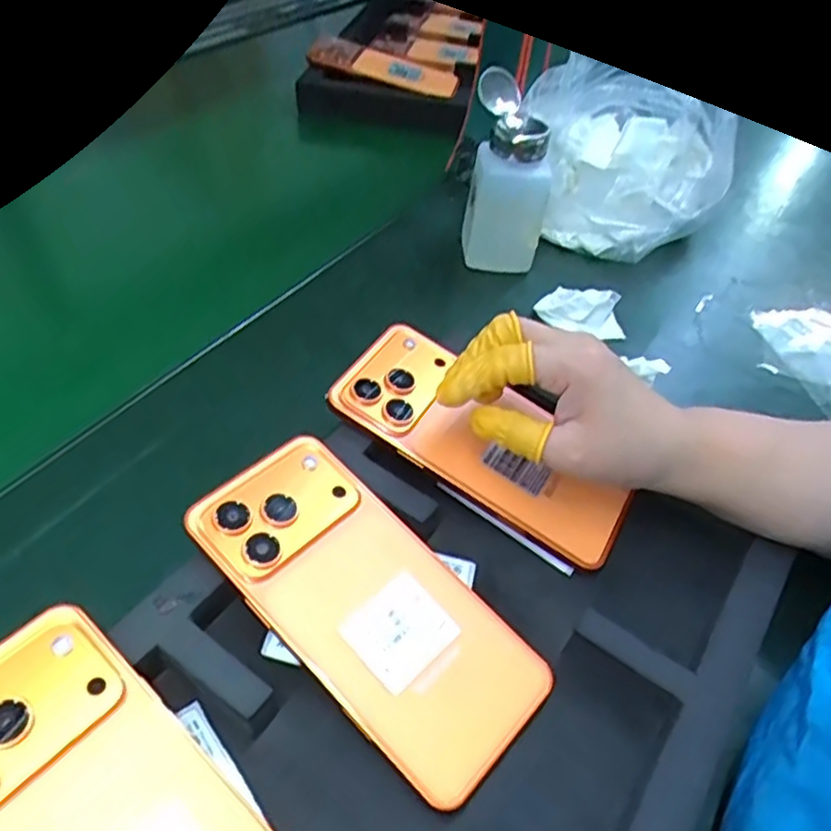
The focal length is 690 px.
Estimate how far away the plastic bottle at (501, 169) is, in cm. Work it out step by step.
Edges: (507, 70), (486, 272)
Real size parallel to the image plane ≈ 14.8 cm
Size in the image = √((507 - 486)² + (272 - 70)²) = 203 px
Distance from the camera = focal length × real size / size in the image = 690 × 14.8 / 203 = 50.3 cm
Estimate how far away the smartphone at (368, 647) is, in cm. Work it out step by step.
Edges: (243, 470), (504, 752)
Real size parallel to the image plane ≈ 16.6 cm
Size in the image = √((504 - 243)² + (752 - 470)²) = 384 px
Distance from the camera = focal length × real size / size in the image = 690 × 16.6 / 384 = 29.8 cm
